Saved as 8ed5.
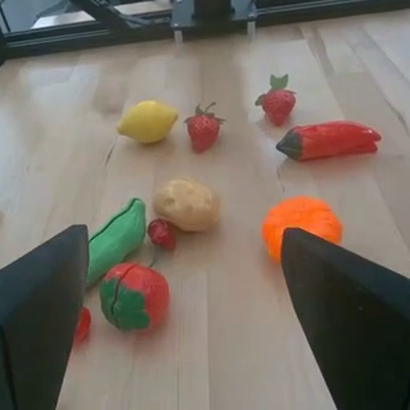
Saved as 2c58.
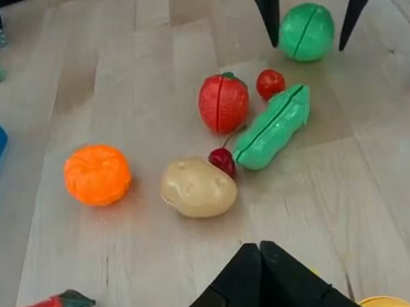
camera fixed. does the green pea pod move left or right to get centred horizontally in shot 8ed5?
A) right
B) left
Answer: A
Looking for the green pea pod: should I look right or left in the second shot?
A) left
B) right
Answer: B
